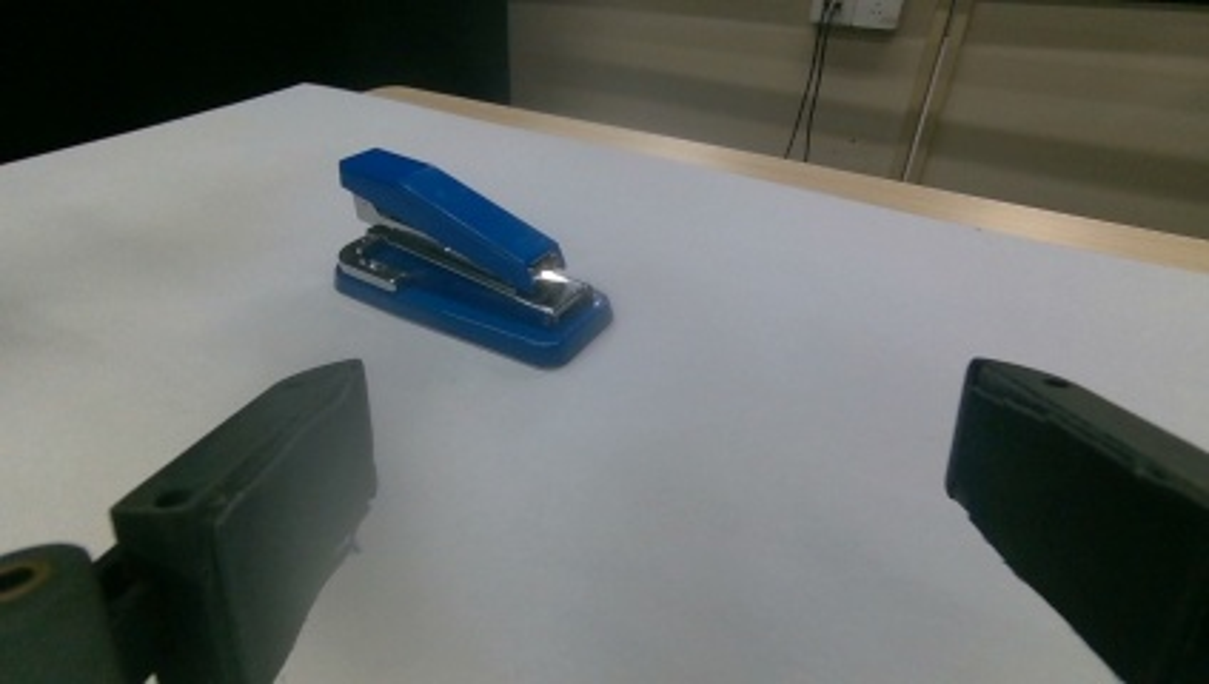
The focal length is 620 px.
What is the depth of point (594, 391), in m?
0.23
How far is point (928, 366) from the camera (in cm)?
24.6
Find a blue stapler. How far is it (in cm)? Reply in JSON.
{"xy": [451, 263], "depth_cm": 26.8}
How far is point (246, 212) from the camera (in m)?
0.37
